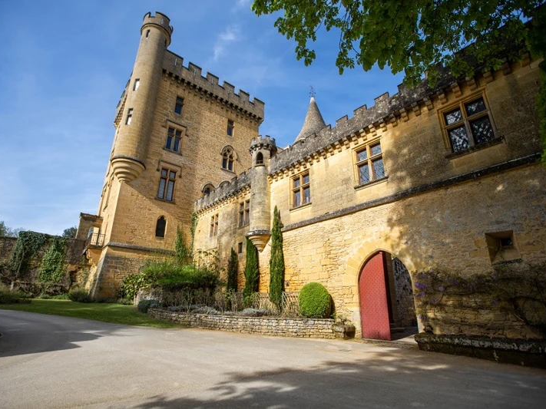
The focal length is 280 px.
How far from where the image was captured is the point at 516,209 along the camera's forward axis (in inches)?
259

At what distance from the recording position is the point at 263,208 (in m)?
13.1

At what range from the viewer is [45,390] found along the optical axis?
3111mm

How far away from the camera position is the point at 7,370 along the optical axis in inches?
145

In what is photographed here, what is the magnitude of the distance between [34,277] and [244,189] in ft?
49.3

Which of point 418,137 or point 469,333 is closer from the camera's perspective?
point 469,333

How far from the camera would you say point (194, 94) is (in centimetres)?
2179

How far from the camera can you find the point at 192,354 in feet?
17.2

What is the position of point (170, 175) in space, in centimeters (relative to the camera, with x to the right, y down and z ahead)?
(-713, -203, 1930)

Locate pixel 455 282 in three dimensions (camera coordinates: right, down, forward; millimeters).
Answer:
(4372, 1861, 6944)

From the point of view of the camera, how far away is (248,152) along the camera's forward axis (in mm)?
24352

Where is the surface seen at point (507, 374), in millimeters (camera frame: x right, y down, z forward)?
(3600, 2627, 4493)

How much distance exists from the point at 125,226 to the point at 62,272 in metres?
6.18

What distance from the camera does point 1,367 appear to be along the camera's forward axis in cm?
378

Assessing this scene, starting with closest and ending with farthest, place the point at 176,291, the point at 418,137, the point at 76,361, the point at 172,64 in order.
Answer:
the point at 76,361 → the point at 418,137 → the point at 176,291 → the point at 172,64

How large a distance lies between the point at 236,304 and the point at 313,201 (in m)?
5.40

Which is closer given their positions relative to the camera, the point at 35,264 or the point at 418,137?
the point at 418,137

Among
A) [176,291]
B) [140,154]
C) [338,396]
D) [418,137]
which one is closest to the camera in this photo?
[338,396]

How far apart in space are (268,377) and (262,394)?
75cm

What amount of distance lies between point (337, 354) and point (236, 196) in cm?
1097

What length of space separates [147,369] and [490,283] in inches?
279

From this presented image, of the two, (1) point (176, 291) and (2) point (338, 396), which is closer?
(2) point (338, 396)

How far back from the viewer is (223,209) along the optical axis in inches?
667
